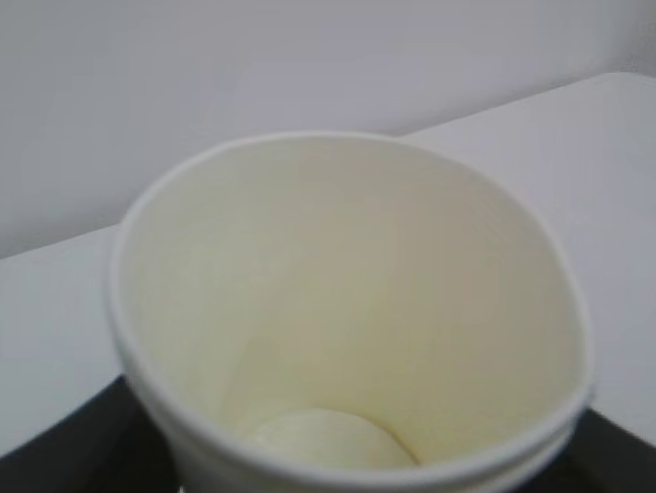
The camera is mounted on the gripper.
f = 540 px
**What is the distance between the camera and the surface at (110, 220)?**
15.1 inches

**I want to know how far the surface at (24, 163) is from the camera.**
13.1 inches

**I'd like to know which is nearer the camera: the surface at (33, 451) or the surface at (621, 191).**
the surface at (33, 451)

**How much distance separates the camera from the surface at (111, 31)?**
12.8 inches

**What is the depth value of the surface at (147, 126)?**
14.4 inches

